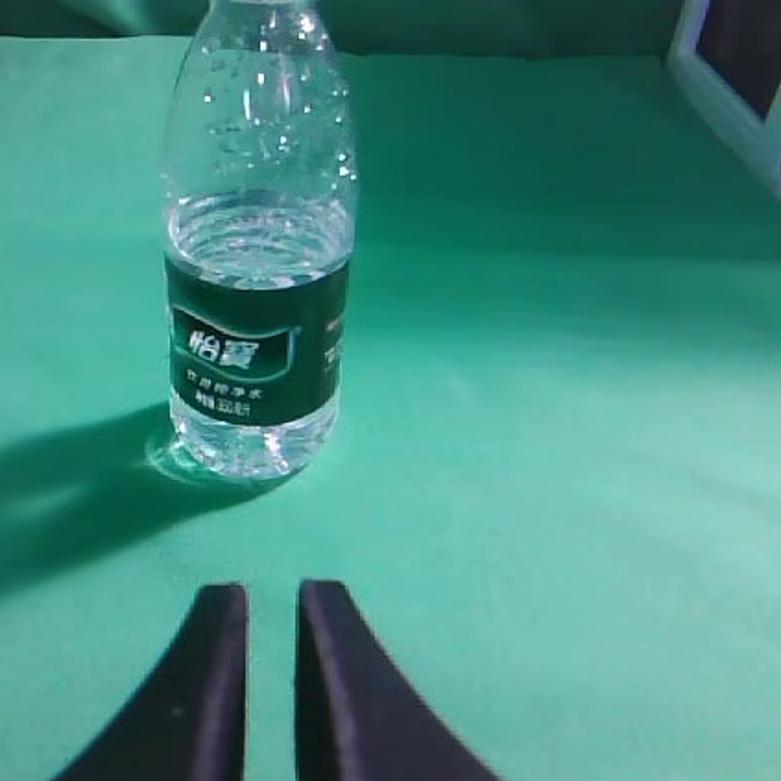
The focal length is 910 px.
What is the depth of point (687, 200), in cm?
50.0
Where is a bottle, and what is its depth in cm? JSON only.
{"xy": [257, 259], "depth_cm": 26.3}
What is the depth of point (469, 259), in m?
0.445
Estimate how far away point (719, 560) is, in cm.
29.6
